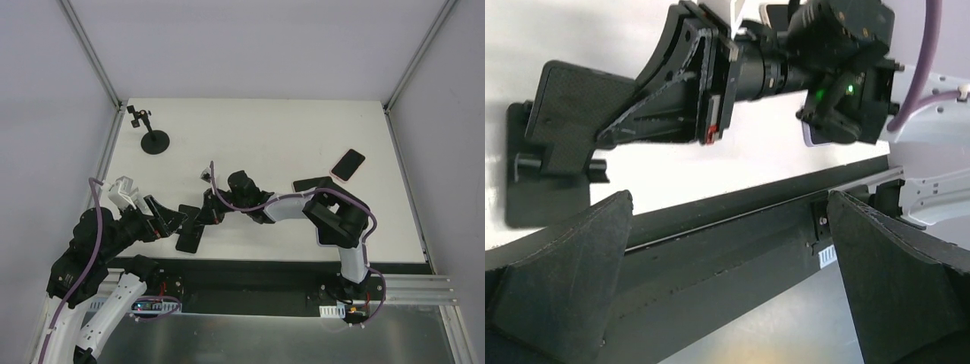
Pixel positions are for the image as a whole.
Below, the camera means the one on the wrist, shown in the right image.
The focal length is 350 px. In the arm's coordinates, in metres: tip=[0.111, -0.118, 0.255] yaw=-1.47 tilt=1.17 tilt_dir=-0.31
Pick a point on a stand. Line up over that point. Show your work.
Stand: pixel (563, 129)
Spot straight below the gripper: (560, 197)
Gap right in the picture: about -0.022 m
Gap up in the picture: about 0.050 m
Picture right, in the arm's axes = (cos(yaw), sin(yaw)) = (cos(-1.47), sin(-1.47)) = (0.101, -0.995)
Picture up, in the arm's axes = (-sin(yaw), cos(yaw)) = (0.995, 0.101)
Move = gap right * picture right + gap up * picture up = -0.022 * (0.101, -0.995) + 0.050 * (0.995, 0.101) = (0.048, 0.027) m
New position = tip + move = (0.111, -0.118) + (0.048, 0.027) = (0.159, -0.091) m
Distance to move = sqrt(0.048^2 + 0.027^2) = 0.055 m
Lined up before the move (within 0.02 m)? 0.055 >= 0.02, so no
